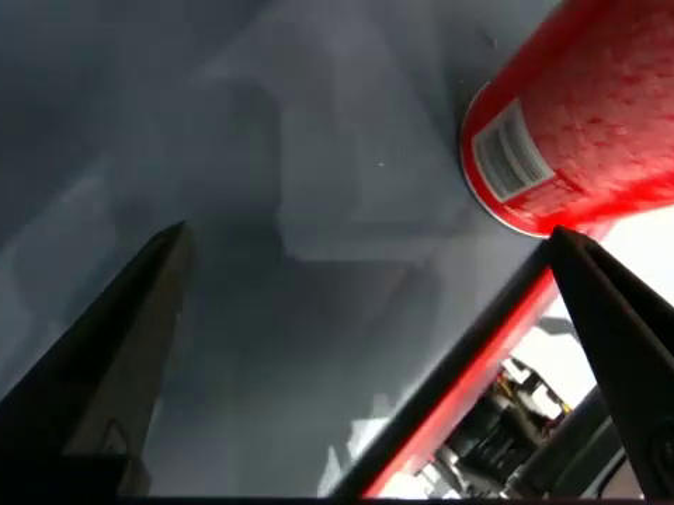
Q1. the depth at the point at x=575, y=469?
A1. 35.2 cm.

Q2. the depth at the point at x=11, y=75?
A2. 16.9 cm.

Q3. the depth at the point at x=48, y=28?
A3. 17.2 cm.

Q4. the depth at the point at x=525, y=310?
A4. 17.5 cm.

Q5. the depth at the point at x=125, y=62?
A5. 17.3 cm.

